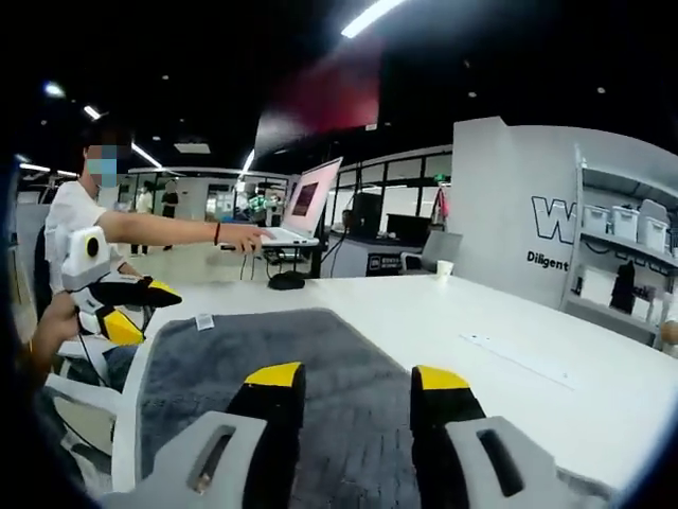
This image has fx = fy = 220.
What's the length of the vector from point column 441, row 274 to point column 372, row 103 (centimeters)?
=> 71.5cm
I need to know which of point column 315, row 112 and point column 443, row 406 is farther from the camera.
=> point column 315, row 112
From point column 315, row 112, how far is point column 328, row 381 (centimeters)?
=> 68.0cm
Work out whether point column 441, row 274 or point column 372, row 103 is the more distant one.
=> point column 441, row 274
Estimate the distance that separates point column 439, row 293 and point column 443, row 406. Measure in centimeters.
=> 71.3cm
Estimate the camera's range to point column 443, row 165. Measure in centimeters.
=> 329.5cm
